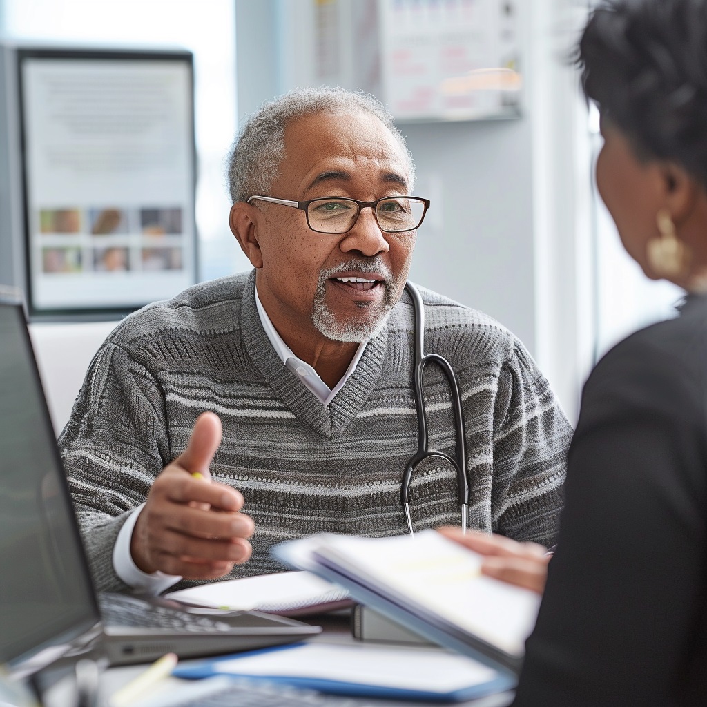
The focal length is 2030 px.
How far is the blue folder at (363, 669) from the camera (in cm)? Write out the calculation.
Edges: (182, 663), (512, 689)
True span ≈ 23.0 cm
Span in the image = sqrt((512 - 182)^2 + (689 - 663)^2) = 331 px
Depth = focal length * true span / span in the image = 2030 * 23.0 / 331 = 141.1 cm
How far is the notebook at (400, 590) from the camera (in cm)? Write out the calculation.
Edges: (280, 543), (521, 668)
True span ≈ 18.8 cm
Span in the image = sqrt((521 - 280)^2 + (668 - 543)^2) = 271 px
Depth = focal length * true span / span in the image = 2030 * 18.8 / 271 = 140.8 cm
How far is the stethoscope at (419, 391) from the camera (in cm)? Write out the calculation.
Edges: (410, 281), (410, 533)
True span ≈ 24.8 cm
Span in the image = 533 - 281 = 252 px
Depth = focal length * true span / span in the image = 2030 * 24.8 / 252 = 199.8 cm
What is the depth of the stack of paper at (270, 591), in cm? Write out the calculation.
Edges: (181, 603), (342, 588)
True span ≈ 13.5 cm
Span in the image = sqrt((342 - 181)^2 + (603 - 588)^2) = 162 px
Depth = focal length * true span / span in the image = 2030 * 13.5 / 162 = 169.2 cm
